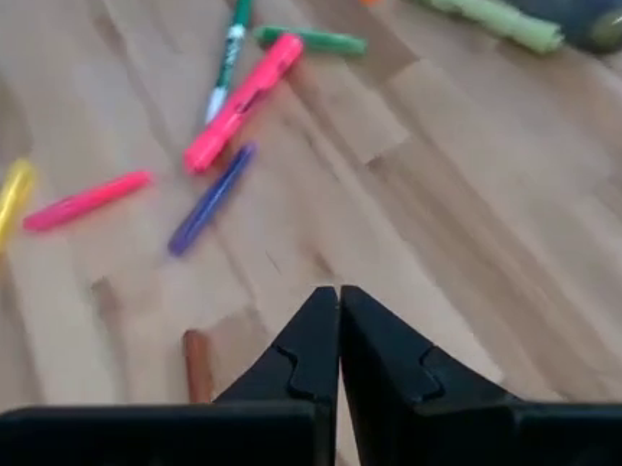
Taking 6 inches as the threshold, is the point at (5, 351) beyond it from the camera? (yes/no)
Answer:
yes
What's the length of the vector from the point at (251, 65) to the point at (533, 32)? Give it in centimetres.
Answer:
19.4 centimetres
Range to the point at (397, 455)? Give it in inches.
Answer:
2.5 inches
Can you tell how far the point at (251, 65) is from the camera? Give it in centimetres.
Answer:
34.6 centimetres
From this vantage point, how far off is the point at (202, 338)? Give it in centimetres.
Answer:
26.0 centimetres
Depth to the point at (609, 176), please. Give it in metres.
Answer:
0.272 metres
